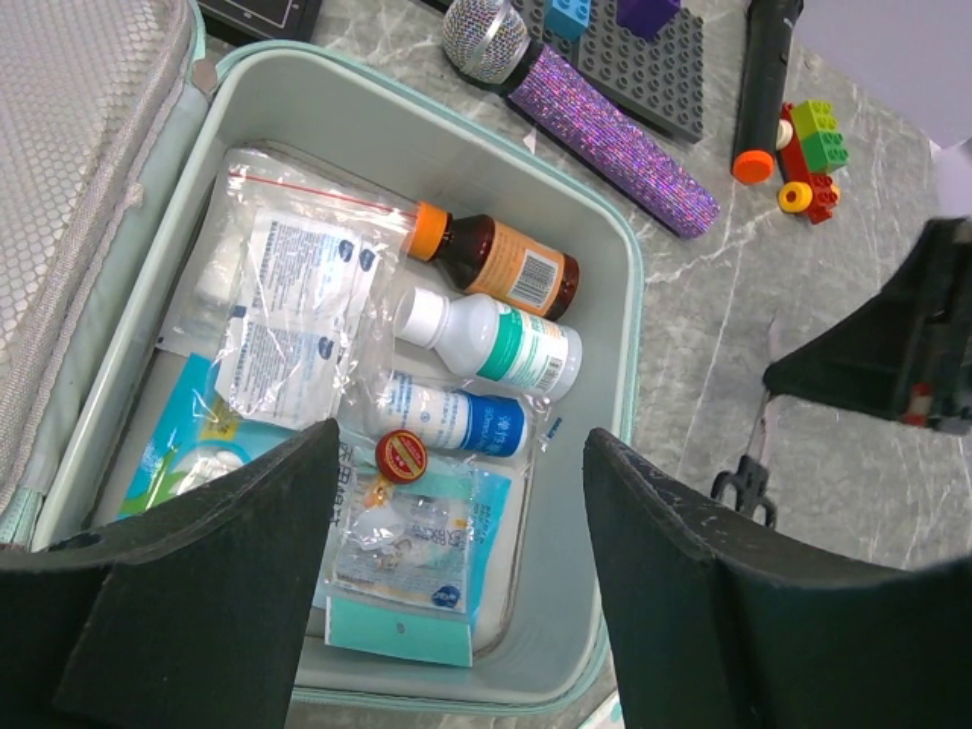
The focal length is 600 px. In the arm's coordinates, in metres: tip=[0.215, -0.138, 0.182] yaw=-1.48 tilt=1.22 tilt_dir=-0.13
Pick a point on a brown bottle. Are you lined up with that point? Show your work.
Brown bottle: at (501, 261)
Spot straight below the gripper: (313, 480)
Offset right in the picture ≈ 0.086 m
Offset up in the picture ≈ 0.122 m
Picture right, in the arm's axes = (cos(yaw), sin(yaw)) = (cos(-1.48), sin(-1.48)) = (0.091, -0.996)
Picture up, in the arm's axes = (-sin(yaw), cos(yaw)) = (0.996, 0.091)
Move = offset right × picture right + offset up × picture up = 0.086 × (0.091, -0.996) + 0.122 × (0.996, 0.091) = (0.129, -0.075) m
Target = tip + move = (0.215, -0.138) + (0.129, -0.075) = (0.344, -0.213) m
Distance to move = √(0.129² + (-0.075)²) = 0.149 m
Lined up (within 0.02 m)? 0.149 ≥ 0.02, so no
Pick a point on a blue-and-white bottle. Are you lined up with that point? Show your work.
Blue-and-white bottle: at (456, 415)
Spot straight below the gripper: (313, 480)
Offset right in the picture ≈ 0.068 m
Offset up in the picture ≈ 0.037 m
Picture right, in the arm's axes = (cos(yaw), sin(yaw)) = (cos(-1.48), sin(-1.48)) = (0.091, -0.996)
Picture up, in the arm's axes = (-sin(yaw), cos(yaw)) = (0.996, 0.091)
Move = offset right × picture right + offset up × picture up = 0.068 × (0.091, -0.996) + 0.037 × (0.996, 0.091) = (0.043, -0.064) m
Target = tip + move = (0.215, -0.138) + (0.043, -0.064) = (0.258, -0.202) m
Distance to move = √(0.043² + (-0.064)²) = 0.077 m
Lined up (within 0.02 m)? 0.077 ≥ 0.02, so no
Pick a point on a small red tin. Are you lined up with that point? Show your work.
Small red tin: at (401, 453)
Spot straight below the gripper: (313, 480)
Offset right in the picture ≈ 0.039 m
Offset up in the picture ≈ 0.016 m
Picture right, in the arm's axes = (cos(yaw), sin(yaw)) = (cos(-1.48), sin(-1.48)) = (0.091, -0.996)
Picture up, in the arm's axes = (-sin(yaw), cos(yaw)) = (0.996, 0.091)
Move = offset right × picture right + offset up × picture up = 0.039 × (0.091, -0.996) + 0.016 × (0.996, 0.091) = (0.019, -0.037) m
Target = tip + move = (0.215, -0.138) + (0.019, -0.037) = (0.234, -0.175) m
Distance to move = √(0.019² + (-0.037)²) = 0.042 m
Lined up (within 0.02 m)? 0.042 ≥ 0.02, so no
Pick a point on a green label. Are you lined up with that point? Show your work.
Green label: at (501, 342)
Spot straight below the gripper: (313, 480)
Offset right in the picture ≈ 0.086 m
Offset up in the picture ≈ 0.075 m
Picture right, in the arm's axes = (cos(yaw), sin(yaw)) = (cos(-1.48), sin(-1.48)) = (0.091, -0.996)
Picture up, in the arm's axes = (-sin(yaw), cos(yaw)) = (0.996, 0.091)
Move = offset right × picture right + offset up × picture up = 0.086 × (0.091, -0.996) + 0.075 × (0.996, 0.091) = (0.083, -0.079) m
Target = tip + move = (0.215, -0.138) + (0.083, -0.079) = (0.298, -0.217) m
Distance to move = √(0.083² + (-0.079)²) = 0.115 m
Lined up (within 0.02 m)? 0.115 ≥ 0.02, so no
